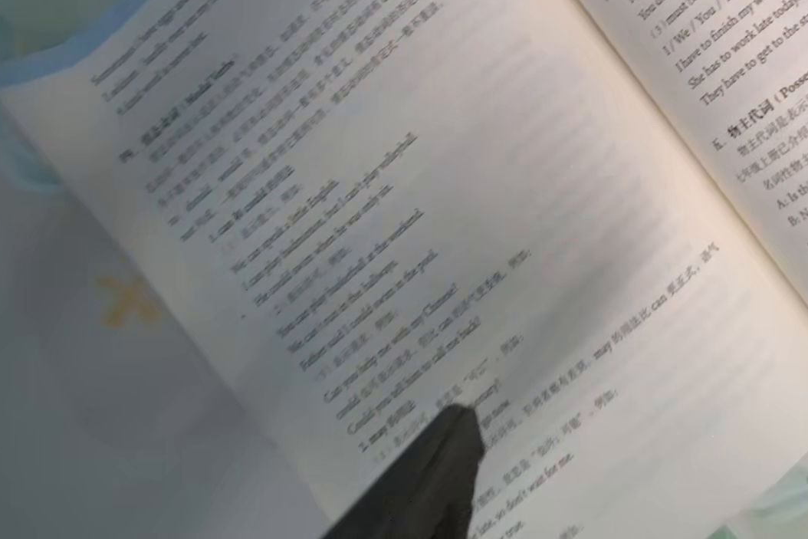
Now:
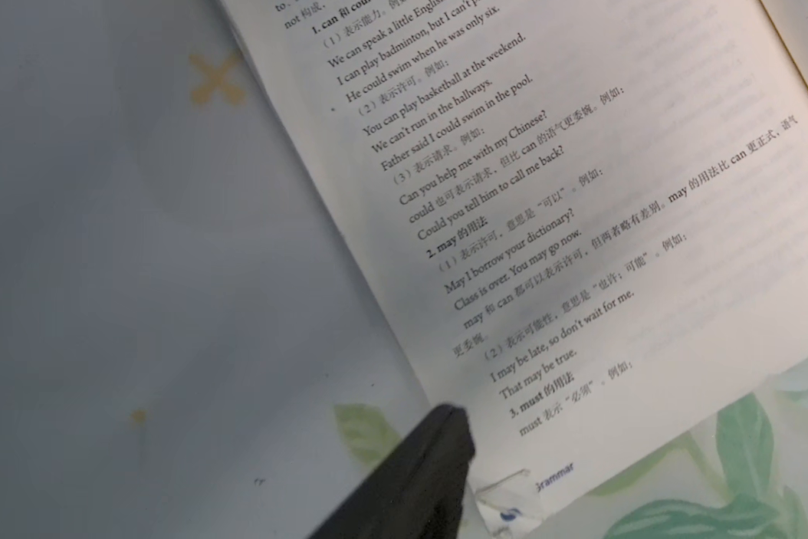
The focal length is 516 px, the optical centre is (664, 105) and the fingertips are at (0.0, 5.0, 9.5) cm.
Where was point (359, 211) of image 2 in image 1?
[285, 415]
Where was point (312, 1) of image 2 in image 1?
[204, 209]
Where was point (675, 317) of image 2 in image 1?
[620, 473]
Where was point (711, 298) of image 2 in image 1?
[653, 448]
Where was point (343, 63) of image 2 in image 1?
[246, 267]
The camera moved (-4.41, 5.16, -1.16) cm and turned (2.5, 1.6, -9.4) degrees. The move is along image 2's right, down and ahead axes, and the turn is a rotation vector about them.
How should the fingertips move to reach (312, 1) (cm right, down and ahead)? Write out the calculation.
In image 1: (204, 209)
Lens distortion: small, but non-square pixels can throw off triangulation
Depth by eye ≈ 18.9 cm
Right of the camera ≈ -12.9 cm
Down from the camera ≈ -3.6 cm
From the fingertips = (right, down, depth) - fingertips = (-12.9, -3.6, 18.9) - (0.0, 5.0, 9.5) = (-12.9, -8.6, 9.4) cm
Between the fingers? no
